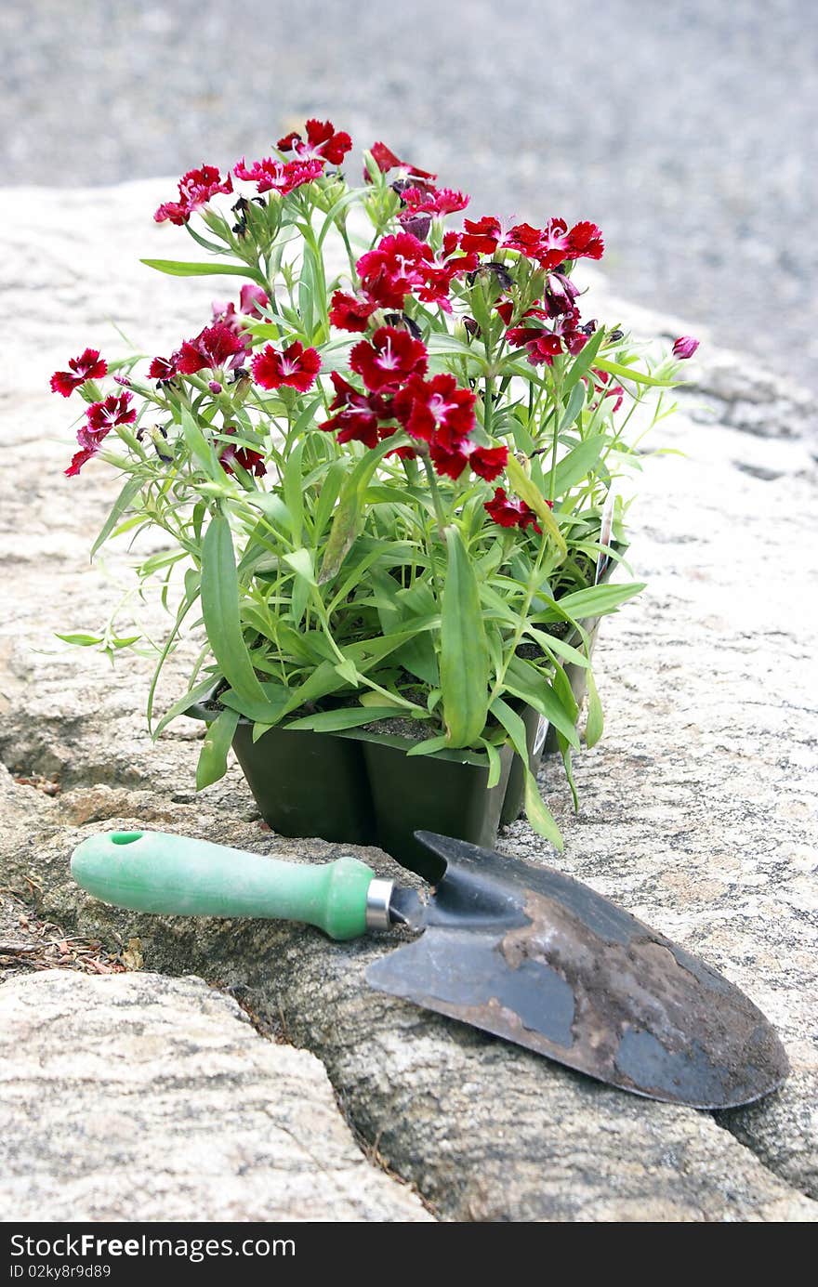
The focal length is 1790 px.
distance camera the surface at <570, 928>
Roughly 0.700 m from the viewpoint.

distance camera the black plastic pot at <369, 788>
Roughly 0.793 m from the viewpoint.

distance camera the surface at <246, 1103>
Roughly 0.661 m from the viewpoint.

distance camera the green leaf at <461, 648>
Roughly 0.701 m from the viewpoint.

distance camera the garden trowel at <483, 955>
Roughly 0.680 m from the viewpoint.

distance camera the surface at <734, 850>
Roughly 0.814 m from the viewpoint.

